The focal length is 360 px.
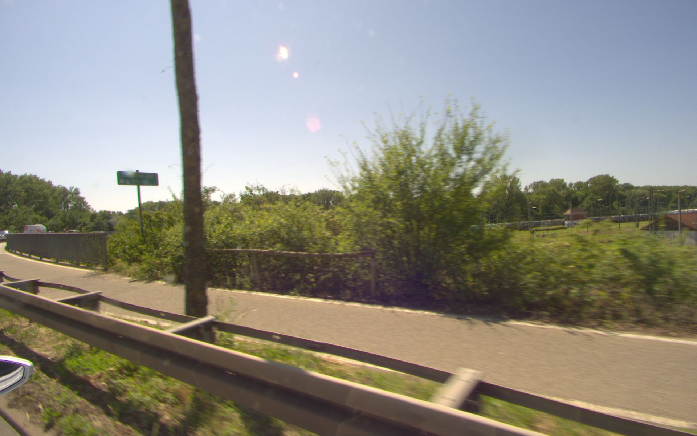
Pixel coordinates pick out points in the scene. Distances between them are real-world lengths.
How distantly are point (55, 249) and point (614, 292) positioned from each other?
16626 millimetres

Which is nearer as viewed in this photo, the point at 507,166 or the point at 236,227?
the point at 507,166

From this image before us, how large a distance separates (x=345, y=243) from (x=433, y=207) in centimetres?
171

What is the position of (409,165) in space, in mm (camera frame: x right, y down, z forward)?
(940, -883, 5547)

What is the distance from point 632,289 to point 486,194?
2215mm

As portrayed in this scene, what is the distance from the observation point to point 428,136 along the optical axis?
5.95 m

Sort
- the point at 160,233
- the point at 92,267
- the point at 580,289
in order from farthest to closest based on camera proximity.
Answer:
the point at 92,267, the point at 160,233, the point at 580,289

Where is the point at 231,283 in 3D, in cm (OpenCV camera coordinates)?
(-229, 110, 692)

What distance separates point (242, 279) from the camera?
21.8ft

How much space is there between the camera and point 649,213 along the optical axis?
75.9 meters

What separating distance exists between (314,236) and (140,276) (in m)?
4.69

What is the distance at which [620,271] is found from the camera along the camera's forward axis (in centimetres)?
454

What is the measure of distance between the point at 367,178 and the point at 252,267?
273 cm

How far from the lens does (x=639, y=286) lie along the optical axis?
4.39 meters

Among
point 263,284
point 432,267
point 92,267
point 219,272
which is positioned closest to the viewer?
point 432,267

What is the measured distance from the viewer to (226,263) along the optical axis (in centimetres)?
761

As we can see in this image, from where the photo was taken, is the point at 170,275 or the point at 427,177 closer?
the point at 427,177

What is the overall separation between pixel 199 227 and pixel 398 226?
3.00 meters

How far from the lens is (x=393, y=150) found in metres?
5.70

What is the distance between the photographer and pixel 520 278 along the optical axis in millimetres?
5583

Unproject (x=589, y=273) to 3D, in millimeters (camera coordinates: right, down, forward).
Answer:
(3606, 700, 5357)

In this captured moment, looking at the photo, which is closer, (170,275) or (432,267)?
(432,267)

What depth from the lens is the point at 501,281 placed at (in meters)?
5.29
